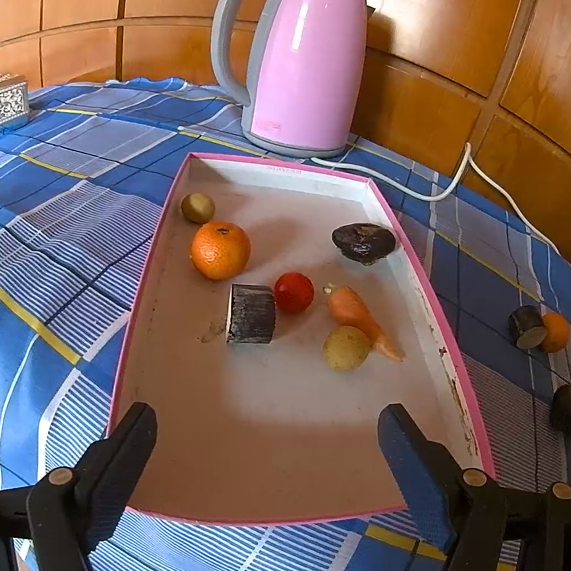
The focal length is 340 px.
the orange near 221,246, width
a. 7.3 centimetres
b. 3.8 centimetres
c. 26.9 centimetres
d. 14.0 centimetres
b
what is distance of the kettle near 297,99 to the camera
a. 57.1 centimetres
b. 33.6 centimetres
b
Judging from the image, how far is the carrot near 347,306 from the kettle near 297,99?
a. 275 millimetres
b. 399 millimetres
a
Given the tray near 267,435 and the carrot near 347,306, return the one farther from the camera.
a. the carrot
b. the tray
a
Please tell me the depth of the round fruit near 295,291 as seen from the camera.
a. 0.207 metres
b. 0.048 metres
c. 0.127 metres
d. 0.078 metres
a
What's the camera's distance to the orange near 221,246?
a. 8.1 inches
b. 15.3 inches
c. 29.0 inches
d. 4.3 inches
a
